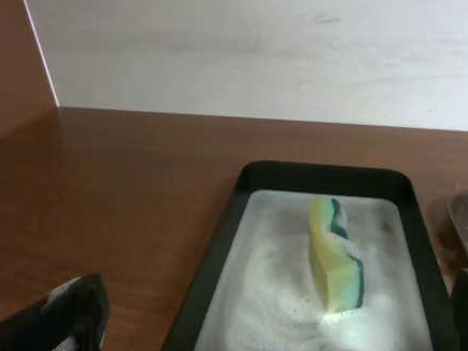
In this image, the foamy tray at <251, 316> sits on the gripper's left.
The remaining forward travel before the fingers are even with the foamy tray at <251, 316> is one hundred twenty-four millimetres.
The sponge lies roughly one hundred seventy-three millimetres from the fingertips.
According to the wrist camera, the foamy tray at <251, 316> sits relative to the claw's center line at one hundred fifty-five millimetres down.
